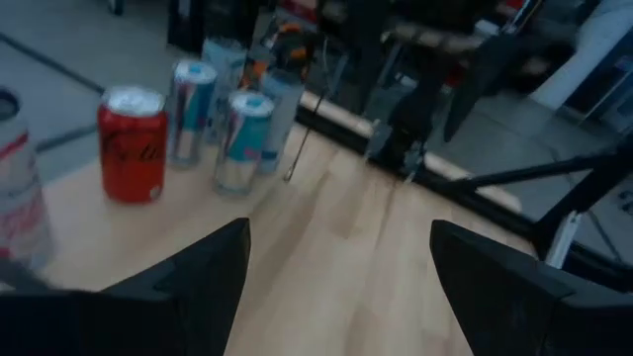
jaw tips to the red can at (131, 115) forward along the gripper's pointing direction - 210 mm
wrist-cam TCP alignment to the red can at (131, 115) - 191 mm left, 11 mm up
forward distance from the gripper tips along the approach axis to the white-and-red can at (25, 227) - 126 mm
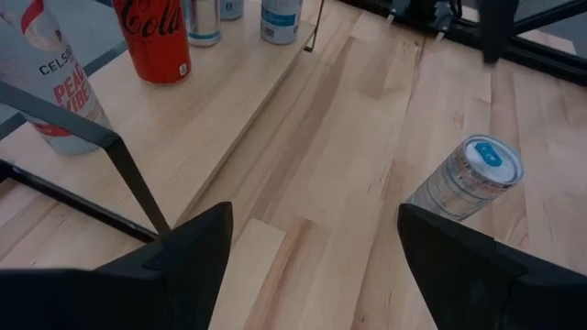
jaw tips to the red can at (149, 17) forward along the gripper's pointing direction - 224 mm
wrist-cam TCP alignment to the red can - 154 mm left, 95 mm up
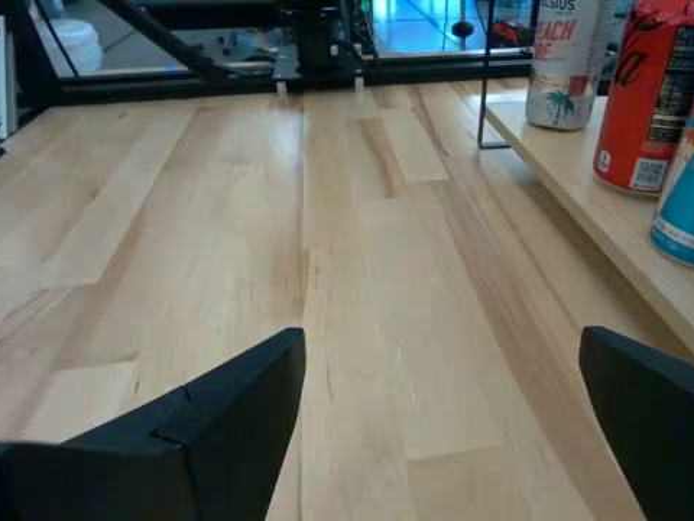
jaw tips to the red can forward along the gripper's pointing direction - 183 mm
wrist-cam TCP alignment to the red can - 133 mm right, 88 mm up
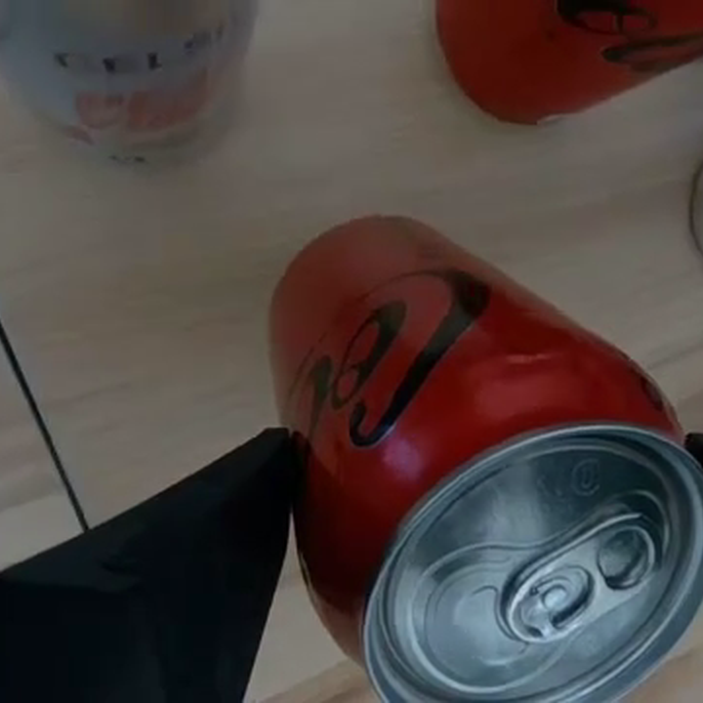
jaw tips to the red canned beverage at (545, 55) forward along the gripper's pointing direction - 93 mm
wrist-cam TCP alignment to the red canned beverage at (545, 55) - 16 mm right, 74 mm up
